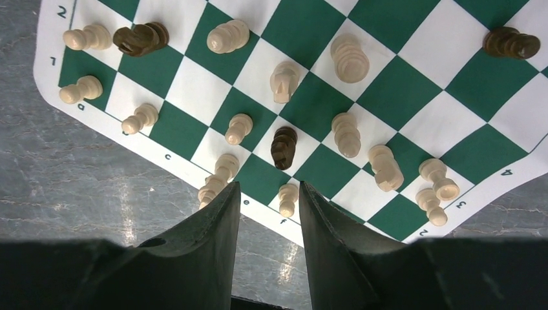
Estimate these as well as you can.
Question: Relative to the dark pawn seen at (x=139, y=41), is a leftward gripper move in the camera view a move toward or away from it?
A: toward
B: away from
Answer: A

Question: Would the horizontal pixel coordinate of the centre be smaller than that of the dark pawn?
A: no
B: yes
Answer: A

